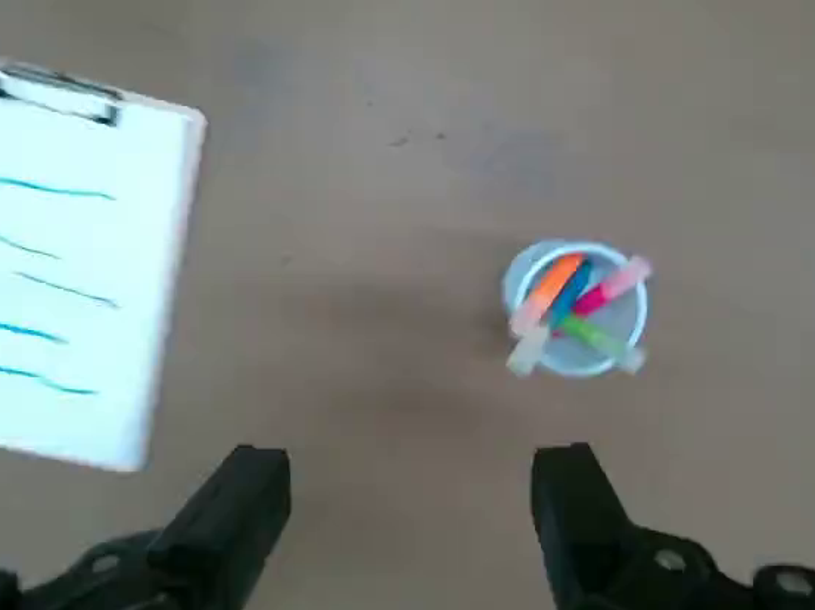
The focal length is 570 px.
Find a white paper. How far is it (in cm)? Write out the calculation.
Location: (68, 355)
Edge pixels: (28, 450), (85, 121)
Span in pixels = √((85 - 28)² + (450 - 121)²) = 334 px
Real span ≈ 28.0 cm
Depth = focal length · real span / span in pixels = 570 · 28.0 / 334 = 47.8 cm
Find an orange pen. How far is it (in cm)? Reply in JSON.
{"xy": [526, 316], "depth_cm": 37.2}
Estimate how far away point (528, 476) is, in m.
0.50
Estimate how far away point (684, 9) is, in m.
0.45
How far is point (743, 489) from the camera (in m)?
0.51
